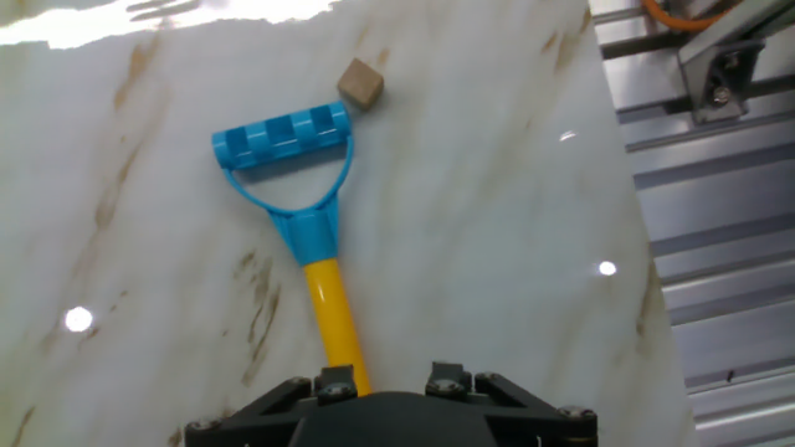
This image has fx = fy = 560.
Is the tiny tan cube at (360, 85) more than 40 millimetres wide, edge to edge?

no

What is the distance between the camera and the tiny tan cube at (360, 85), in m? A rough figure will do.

The camera is 0.31 metres from the tiny tan cube at (360, 85).

